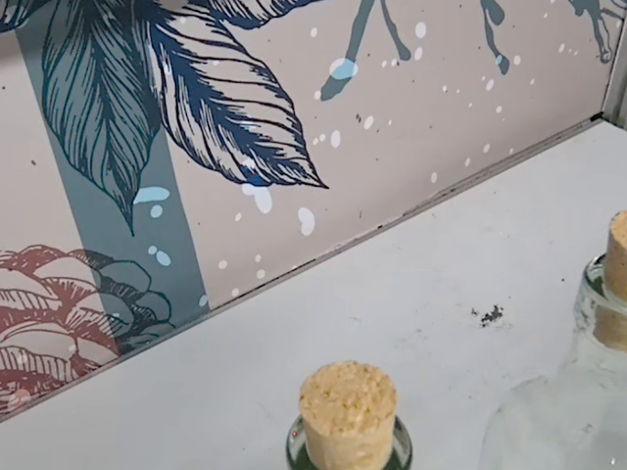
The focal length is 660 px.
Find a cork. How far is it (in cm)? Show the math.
Location: (348, 397)
Edge pixels: (303, 422), (394, 422)
Size in pixels = 394 - 303 = 91 px
Actual size ≈ 1.9 cm
Depth = focal length · actual size / size in pixels = 660 · 1.9 / 91 = 13.8 cm
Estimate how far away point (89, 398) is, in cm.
50.7
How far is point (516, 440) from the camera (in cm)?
23.3
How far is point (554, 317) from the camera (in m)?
0.550
